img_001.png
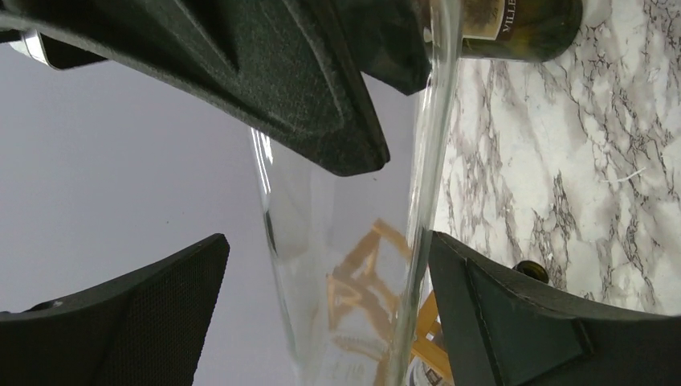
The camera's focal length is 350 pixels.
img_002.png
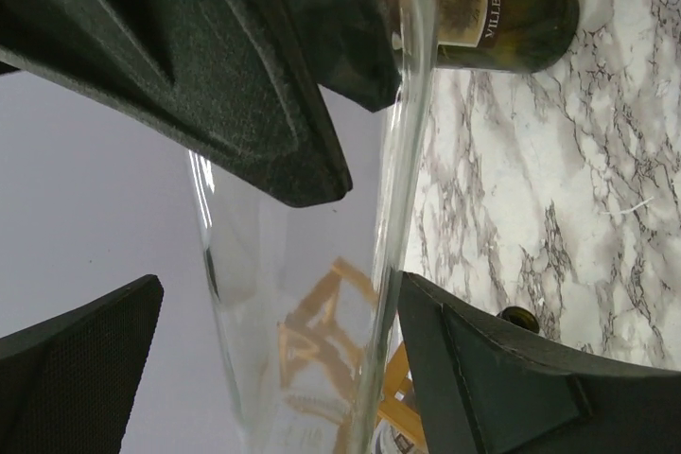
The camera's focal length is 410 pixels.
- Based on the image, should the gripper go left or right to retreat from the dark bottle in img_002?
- Left.
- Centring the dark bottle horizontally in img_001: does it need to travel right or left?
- Left.
